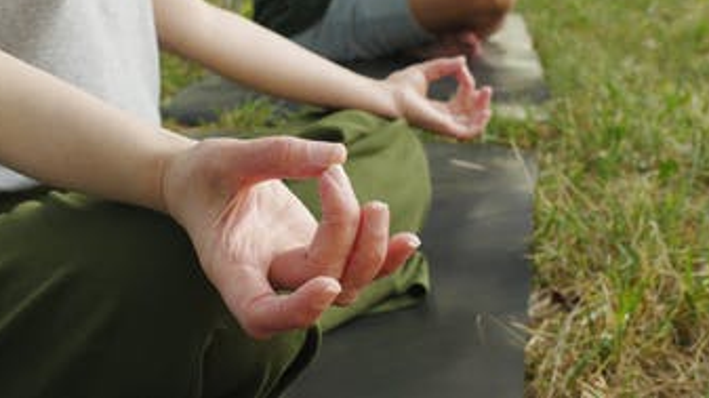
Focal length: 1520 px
Looking through the camera, the gray yoga mat at (487, 66) is about 2.59 m away.
